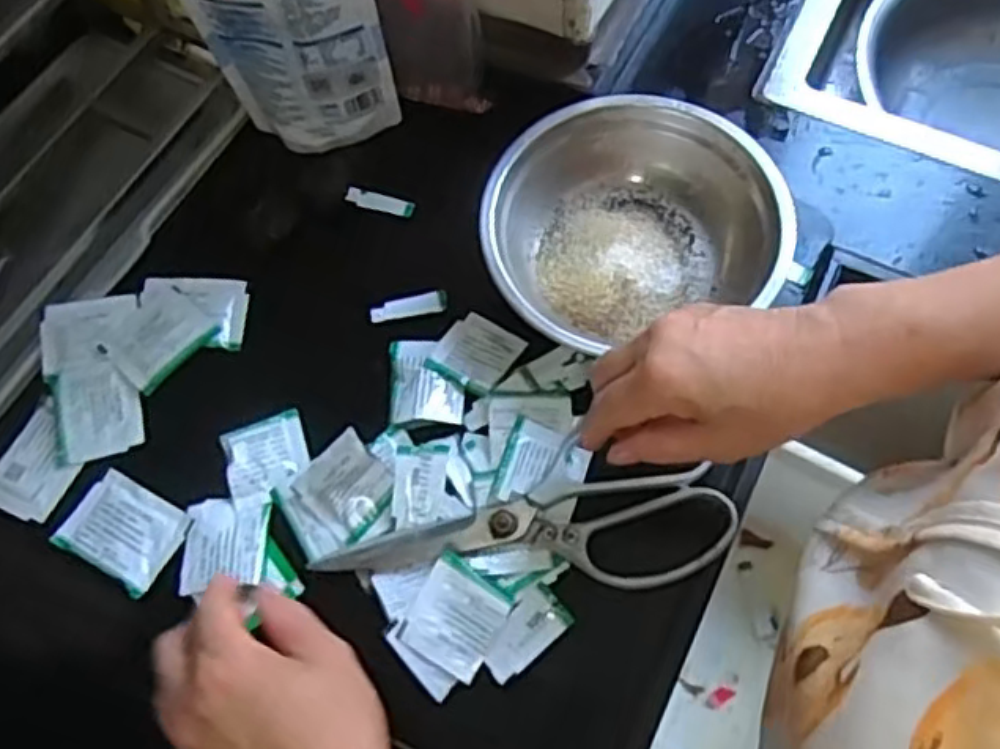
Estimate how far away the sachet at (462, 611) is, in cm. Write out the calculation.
Opposite edges: (479, 575), (430, 663)
Actual span ≈ 5.3 cm
Span in the image = √((479 - 430)² + (663 - 575)²) = 101 px
Focal length ≈ 890 px
Distance = focal length × actual span / span in the image = 890 × 5.3 / 101 = 46.7 cm
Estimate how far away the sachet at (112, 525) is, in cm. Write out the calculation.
Opposite edges: (80, 501), (169, 562)
Actual span ≈ 6.1 cm
Span in the image = √((169 - 80)² + (562 - 501)²) = 108 px
Distance = focal length × actual span / span in the image = 890 × 6.1 / 108 = 50.3 cm
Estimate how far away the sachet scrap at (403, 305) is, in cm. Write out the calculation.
Opposite edges: (369, 315), (446, 300)
Actual span ≈ 5.0 cm
Span in the image = √((446 - 369)² + (315 - 300)²) = 78 px
Distance = focal length × actual span / span in the image = 890 × 5.0 / 78 = 57.1 cm
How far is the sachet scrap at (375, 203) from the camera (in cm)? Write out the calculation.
Opposite edges: (345, 195), (414, 211)
Actual span ≈ 4.9 cm
Span in the image = √((414 - 345)² + (211 - 195)²) = 71 px
Distance = focal length × actual span / span in the image = 890 × 4.9 / 71 = 61.4 cm
